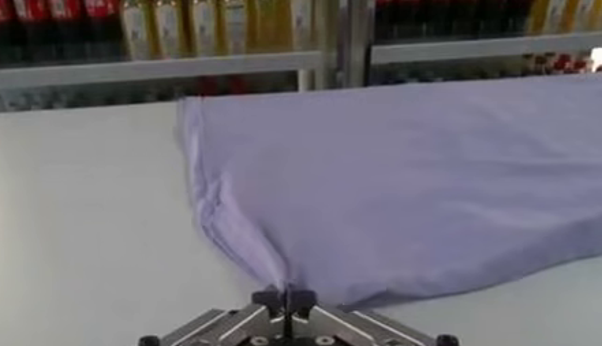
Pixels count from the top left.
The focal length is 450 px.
- Of the spot at pixel (144, 313) and the spot at pixel (438, 252), which lies nearer to the camera?
= spot at pixel (144, 313)
- Determine the distance from the spot at pixel (333, 218) to the spot at pixel (85, 178). Give it in meters. Just the number.
= 0.198
- How far into the scene is the spot at pixel (333, 218), counting from the camera (meters)? Just the number.
= 0.303
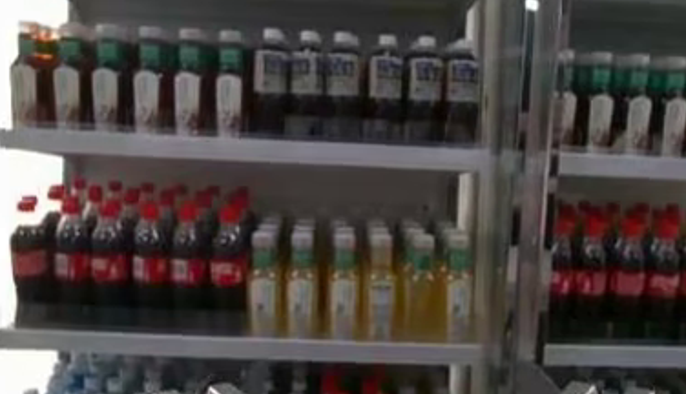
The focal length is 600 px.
- Of the spot at pixel (187, 92) and the spot at pixel (362, 205), which lies nearer to the camera?
= spot at pixel (187, 92)
- Determine the distance from the spot at pixel (143, 371) to the spot at pixel (141, 110). Give it in meters. Just the number.
= 0.540
- How far into the scene is the spot at pixel (681, 75), counting from the camera (meters)? Just the number.
= 1.139
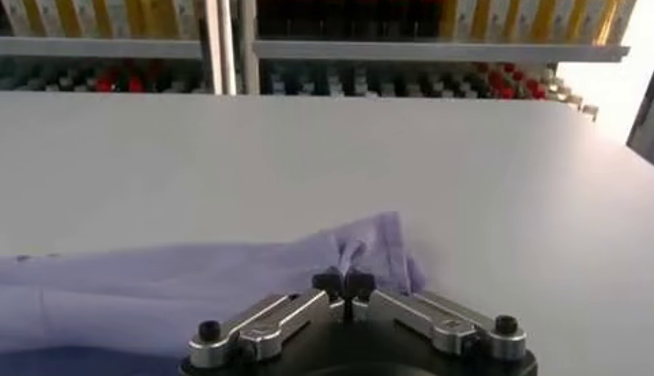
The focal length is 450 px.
- Of the spot at pixel (141, 74) and the spot at pixel (0, 164), which lies nearer to the camera?
= spot at pixel (0, 164)
- Determine the distance from the spot at pixel (115, 228) to the spot at pixel (570, 263). Give it in meters. Just the number.
= 0.309
- How far into the scene is the spot at pixel (589, 255), counting from the camera (meters)? Just the number.
= 0.302
